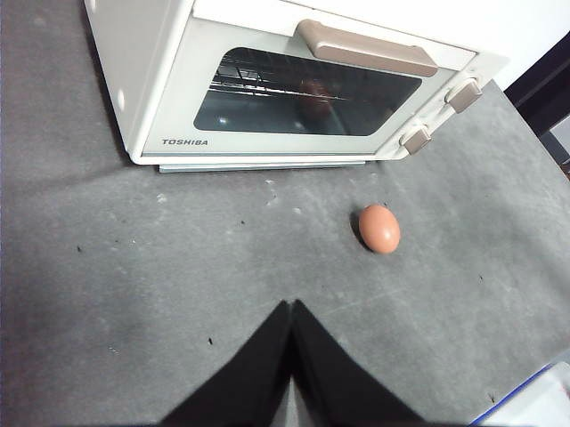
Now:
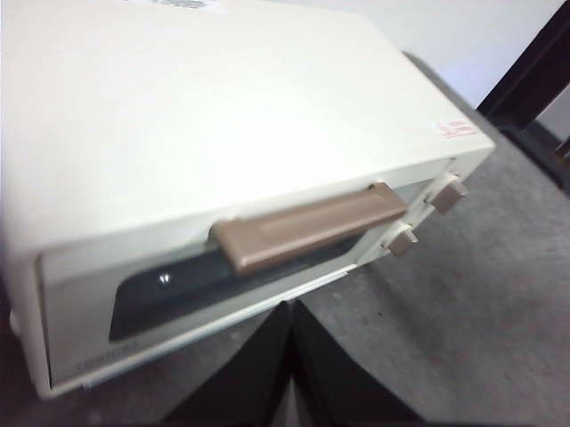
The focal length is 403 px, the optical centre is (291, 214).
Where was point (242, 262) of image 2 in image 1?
[320, 45]
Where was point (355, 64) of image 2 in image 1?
out of view
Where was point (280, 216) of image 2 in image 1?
[347, 34]
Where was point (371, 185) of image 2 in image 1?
[414, 45]
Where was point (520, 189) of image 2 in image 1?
[523, 155]
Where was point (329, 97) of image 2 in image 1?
out of view
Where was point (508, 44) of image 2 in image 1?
[538, 34]
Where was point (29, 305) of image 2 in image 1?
[173, 37]
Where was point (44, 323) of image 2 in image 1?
[172, 64]
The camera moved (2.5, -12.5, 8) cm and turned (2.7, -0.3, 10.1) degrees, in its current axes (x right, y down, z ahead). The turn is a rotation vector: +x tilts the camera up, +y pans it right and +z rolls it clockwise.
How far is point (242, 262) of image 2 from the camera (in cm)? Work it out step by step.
Same point in image 1: (320, 45)
Lens distortion: small
Without the rotation = (320, 45) rotated by (-2.7, 0.3, -10.1) degrees = (294, 64)
Disparity in y = 64 − 262 = -198 px
Pixels from centre = 64 − 214 = -150 px
Depth = (focal length × move down − pixels from centre × move ahead) / disparity = (403 × (-12.5) − (-150) × 8) / (-198) = (-5037.5 − (-1200)) / (-198) = -3837.5 / (-198) = 19.4 cm
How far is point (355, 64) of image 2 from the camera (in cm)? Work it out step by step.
Same point in image 1: out of view, so can't triangulate
Depth by eye ≈ 35.7 cm
